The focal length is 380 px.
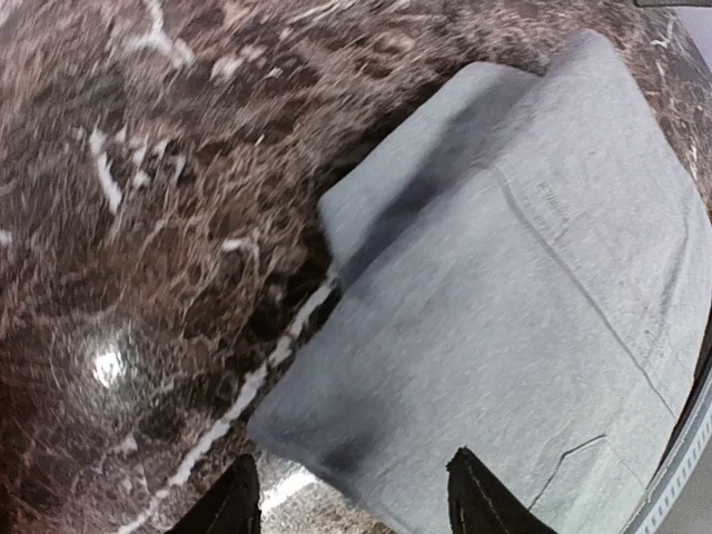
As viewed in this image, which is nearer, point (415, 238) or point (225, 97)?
point (415, 238)

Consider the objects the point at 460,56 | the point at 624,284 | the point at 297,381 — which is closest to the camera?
the point at 297,381

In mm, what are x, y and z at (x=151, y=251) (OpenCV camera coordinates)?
(-77, -7, 138)

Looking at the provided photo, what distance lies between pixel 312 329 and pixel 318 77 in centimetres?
11.4

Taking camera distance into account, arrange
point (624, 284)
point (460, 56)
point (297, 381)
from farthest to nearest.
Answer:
point (460, 56)
point (624, 284)
point (297, 381)

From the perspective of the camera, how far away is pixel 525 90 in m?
0.158

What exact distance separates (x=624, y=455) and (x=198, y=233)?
0.209 meters

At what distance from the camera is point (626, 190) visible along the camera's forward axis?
14.7 cm

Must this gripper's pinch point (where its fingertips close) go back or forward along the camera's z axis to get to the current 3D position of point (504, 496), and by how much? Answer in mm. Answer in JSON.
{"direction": "back", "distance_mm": 27}

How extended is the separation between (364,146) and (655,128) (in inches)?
7.05

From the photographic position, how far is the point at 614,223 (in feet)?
0.469

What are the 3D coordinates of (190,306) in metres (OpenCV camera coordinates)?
(-0.061, 0.015, 0.140)

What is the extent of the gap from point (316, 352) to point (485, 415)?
0.063m

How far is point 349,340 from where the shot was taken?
0.391ft

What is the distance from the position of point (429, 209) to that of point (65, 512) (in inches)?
8.03

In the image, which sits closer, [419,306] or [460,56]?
[419,306]

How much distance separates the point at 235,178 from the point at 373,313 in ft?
0.259

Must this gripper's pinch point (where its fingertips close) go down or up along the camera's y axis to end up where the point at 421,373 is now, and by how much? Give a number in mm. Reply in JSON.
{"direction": "up", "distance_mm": 20}

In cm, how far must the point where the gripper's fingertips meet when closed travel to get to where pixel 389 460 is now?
2.5

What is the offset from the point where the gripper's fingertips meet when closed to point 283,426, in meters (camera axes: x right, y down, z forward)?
(-0.022, -0.004, 0.020)

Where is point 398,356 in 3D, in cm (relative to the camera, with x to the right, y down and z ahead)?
(1.7, 2.8, 11.9)

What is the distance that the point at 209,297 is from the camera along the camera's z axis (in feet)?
0.467

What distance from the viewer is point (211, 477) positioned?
13.4 cm

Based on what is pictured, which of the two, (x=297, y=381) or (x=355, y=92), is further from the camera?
(x=355, y=92)

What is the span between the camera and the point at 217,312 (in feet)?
0.468

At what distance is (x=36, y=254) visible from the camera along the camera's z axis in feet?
0.406

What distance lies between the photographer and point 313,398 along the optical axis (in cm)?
11.4
